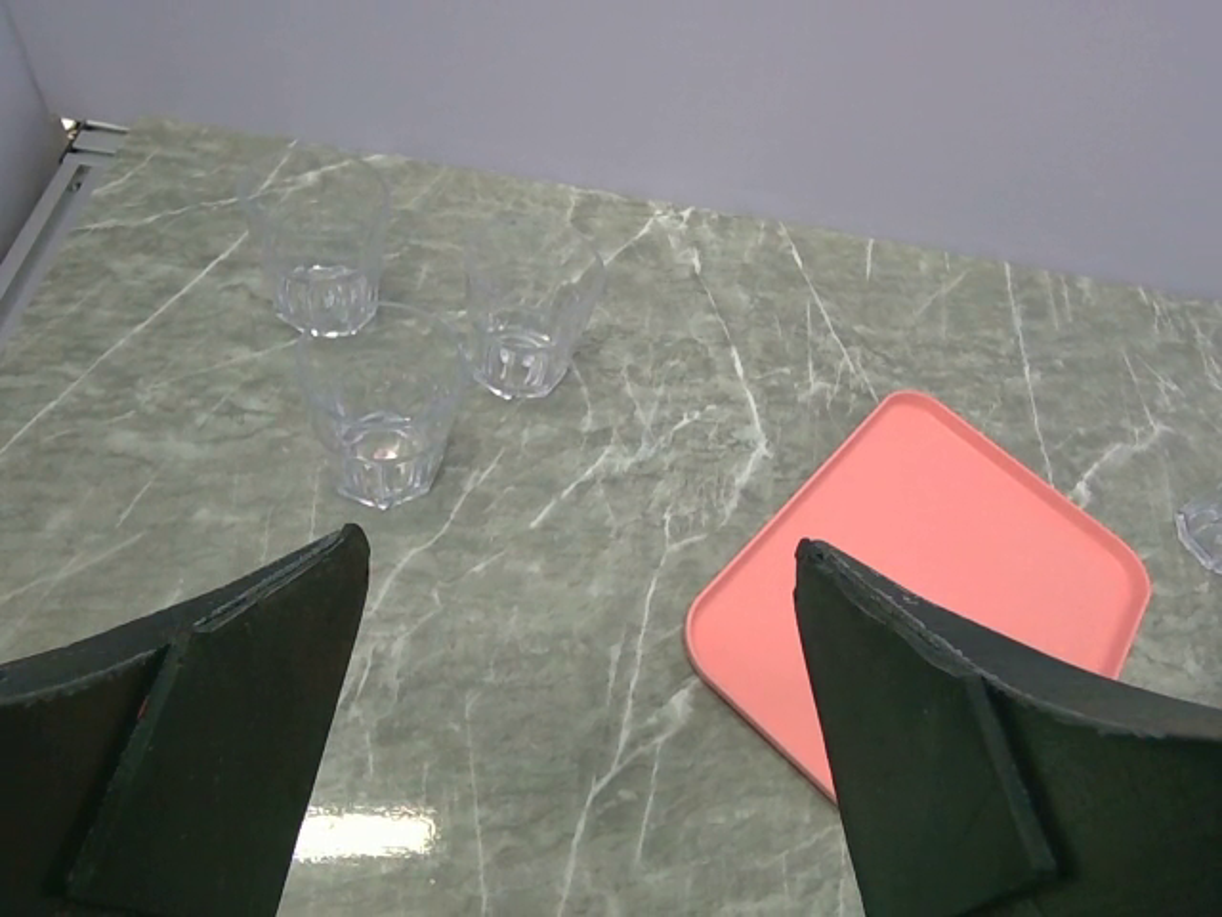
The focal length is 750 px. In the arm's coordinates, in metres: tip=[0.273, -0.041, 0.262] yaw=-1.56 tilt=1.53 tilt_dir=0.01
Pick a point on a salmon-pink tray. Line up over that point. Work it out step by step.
Salmon-pink tray: pixel (923, 497)
Where the gripper would land: (469, 818)
Error right in the image ~ 0.285 m
Error up in the image ~ 0.224 m
Image right, in the arm's axes = (cos(yaw), sin(yaw)) = (cos(-1.56), sin(-1.56)) = (0.011, -1.000)
Image up, in the arm's axes = (-sin(yaw), cos(yaw)) = (1.000, 0.011)
Move = error right * image right + error up * image up = 0.285 * (0.011, -1.000) + 0.224 * (1.000, 0.011) = (0.227, -0.283) m
Goal = tip + move = (0.273, -0.041) + (0.227, -0.283) = (0.500, -0.324) m
Length of the move = sqrt(0.227**2 + (-0.283)**2) = 0.363 m
Lined up to begin with (within 0.02 m)? 0.363 >= 0.02, so no
